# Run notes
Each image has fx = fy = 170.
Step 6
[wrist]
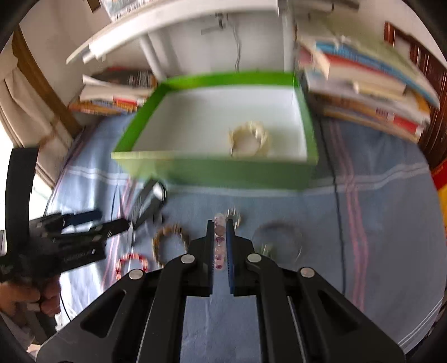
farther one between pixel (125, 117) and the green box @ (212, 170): Pixel (125, 117).
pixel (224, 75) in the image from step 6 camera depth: 277 millimeters.
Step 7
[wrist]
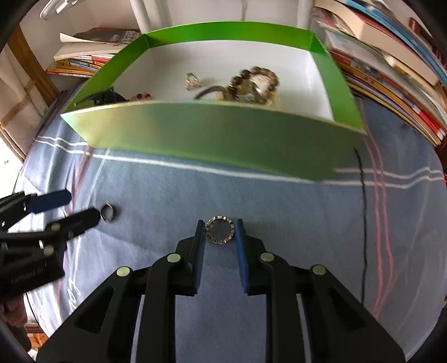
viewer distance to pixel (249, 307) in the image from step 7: 101 millimeters.
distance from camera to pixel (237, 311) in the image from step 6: 154 millimeters.
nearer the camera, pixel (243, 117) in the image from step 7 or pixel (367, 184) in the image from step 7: Pixel (243, 117) in the image from step 7.
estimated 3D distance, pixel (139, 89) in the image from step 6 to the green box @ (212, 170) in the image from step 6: 332 millimeters.
